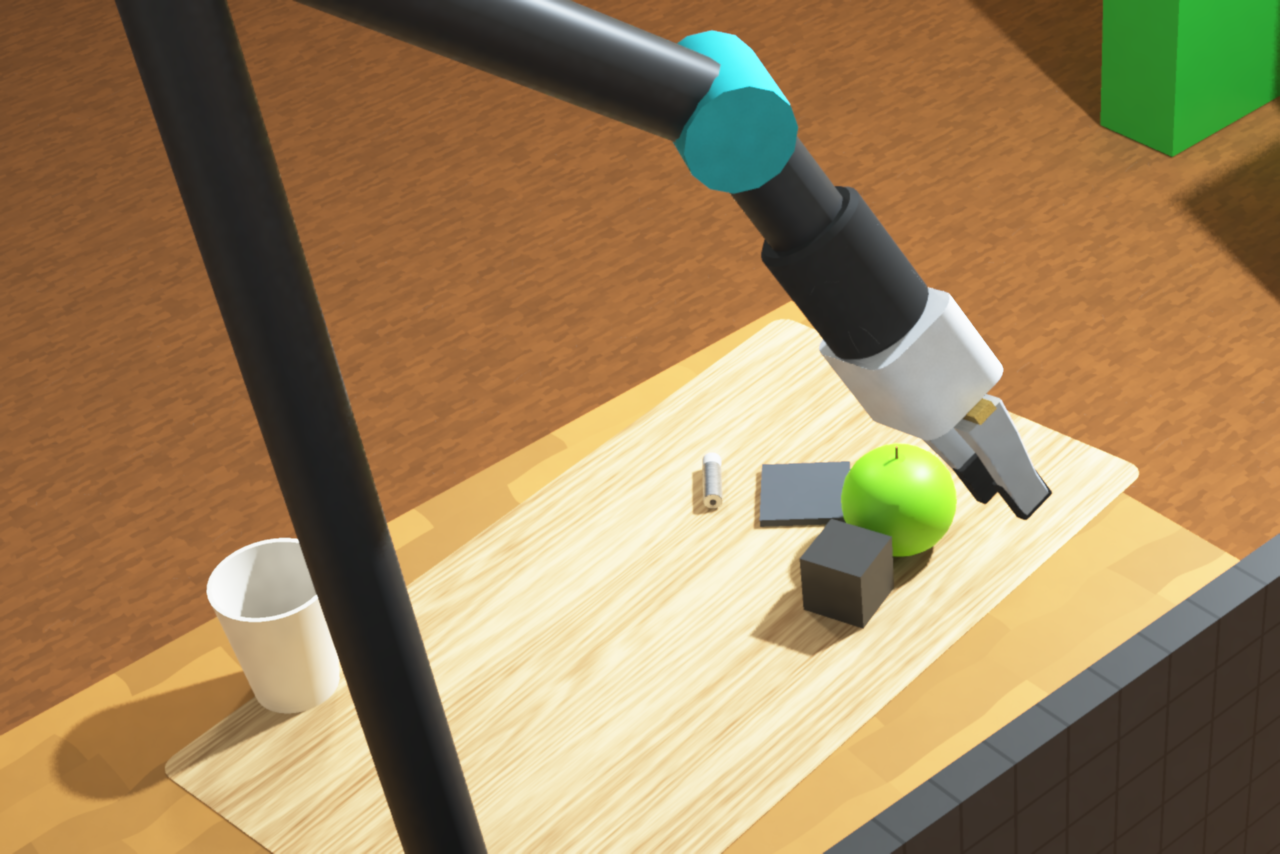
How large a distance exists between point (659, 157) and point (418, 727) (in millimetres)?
2439

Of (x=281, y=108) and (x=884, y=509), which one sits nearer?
(x=884, y=509)

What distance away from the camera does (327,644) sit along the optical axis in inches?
60.63

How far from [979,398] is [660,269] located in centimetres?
215.1

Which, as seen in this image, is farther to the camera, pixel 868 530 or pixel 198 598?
pixel 198 598

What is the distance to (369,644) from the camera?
43.03 inches

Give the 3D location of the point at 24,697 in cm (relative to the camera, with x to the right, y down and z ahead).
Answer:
(-71.4, 31.4, 266.2)

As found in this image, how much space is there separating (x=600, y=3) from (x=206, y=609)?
158.1 centimetres

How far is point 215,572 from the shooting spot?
1538 mm

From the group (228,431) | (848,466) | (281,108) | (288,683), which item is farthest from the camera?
(281,108)

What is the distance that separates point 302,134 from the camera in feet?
12.05

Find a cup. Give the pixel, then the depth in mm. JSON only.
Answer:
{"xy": [279, 645], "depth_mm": 1511}

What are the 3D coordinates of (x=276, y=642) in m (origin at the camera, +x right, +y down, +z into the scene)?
(-0.239, 0.142, 1.508)

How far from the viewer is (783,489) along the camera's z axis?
5.543ft

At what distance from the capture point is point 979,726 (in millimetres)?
1485

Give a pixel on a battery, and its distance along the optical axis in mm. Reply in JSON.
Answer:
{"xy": [712, 481], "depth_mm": 1692}

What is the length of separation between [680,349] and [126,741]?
1.62m

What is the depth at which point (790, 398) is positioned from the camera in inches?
70.42

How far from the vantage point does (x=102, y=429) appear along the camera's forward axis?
3076mm
